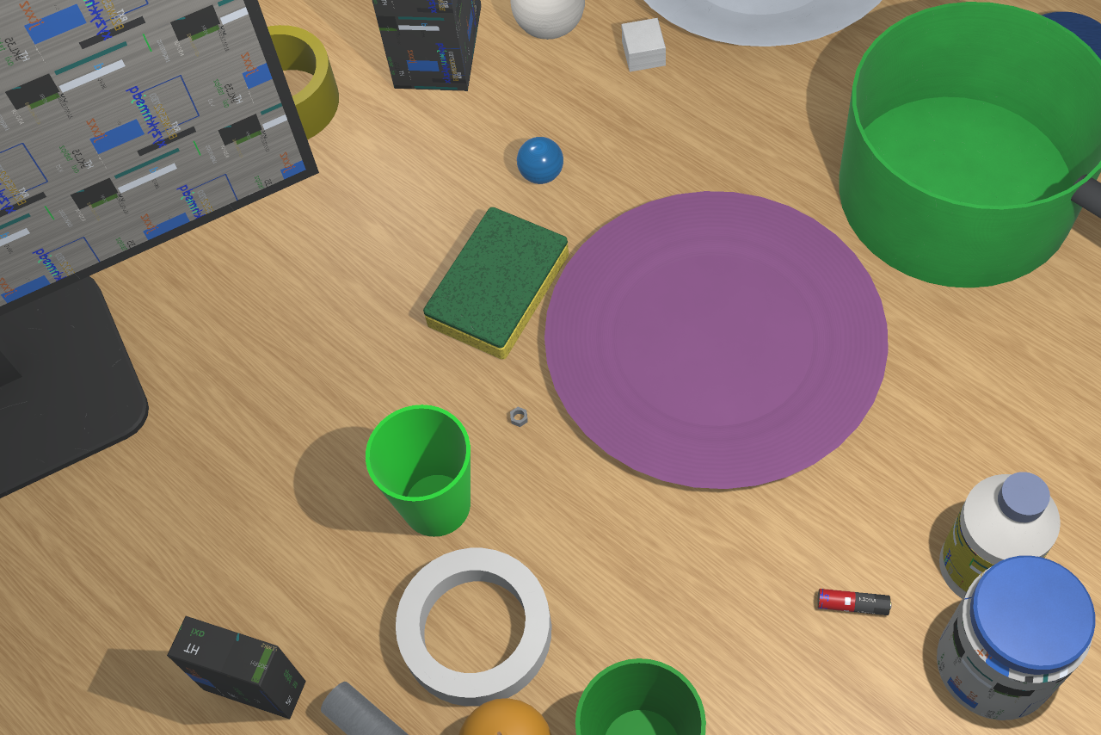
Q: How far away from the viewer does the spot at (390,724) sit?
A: About 967 mm.
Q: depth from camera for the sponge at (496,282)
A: About 1126 mm.
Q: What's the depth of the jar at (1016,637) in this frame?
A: About 868 mm.
